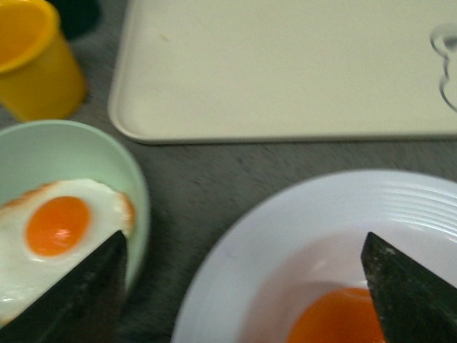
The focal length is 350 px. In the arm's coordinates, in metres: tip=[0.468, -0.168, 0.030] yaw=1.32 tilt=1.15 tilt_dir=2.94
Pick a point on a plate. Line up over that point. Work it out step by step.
Plate: at (292, 250)
Going straight down, the gripper lands at: (242, 325)
Offset right in the image ≈ 0.030 m
Offset up in the image ≈ 0.039 m
Image right, in the arm's axes = (cos(yaw), sin(yaw)) = (cos(1.32), sin(1.32)) = (0.248, 0.969)
Image up, in the arm's axes = (-sin(yaw), cos(yaw)) = (-0.969, 0.248)
Move = offset right · image right + offset up · image up = 0.030 · (0.248, 0.969) + 0.039 · (-0.969, 0.248) = (-0.030, 0.039) m
Target = tip + move = (0.468, -0.168) + (-0.030, 0.039) = (0.438, -0.129) m
Length of the move = √((-0.030)² + 0.039²) = 0.049 m
Lined up before the move (within 0.02 m)? 0.049 ≥ 0.02, so no
